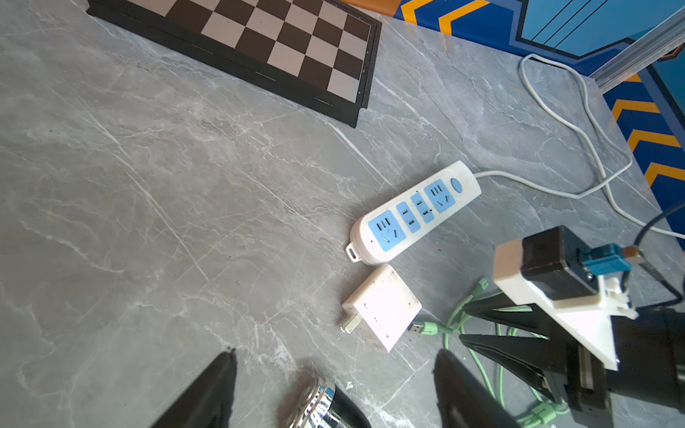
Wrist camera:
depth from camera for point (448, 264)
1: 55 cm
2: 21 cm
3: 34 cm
3
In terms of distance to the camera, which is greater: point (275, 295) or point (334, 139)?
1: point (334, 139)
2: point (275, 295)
1
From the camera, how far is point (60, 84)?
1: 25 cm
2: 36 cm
1
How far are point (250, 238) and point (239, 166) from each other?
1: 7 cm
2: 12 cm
1
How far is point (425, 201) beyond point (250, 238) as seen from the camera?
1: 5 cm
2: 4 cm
1
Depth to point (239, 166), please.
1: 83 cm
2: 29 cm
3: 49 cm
2
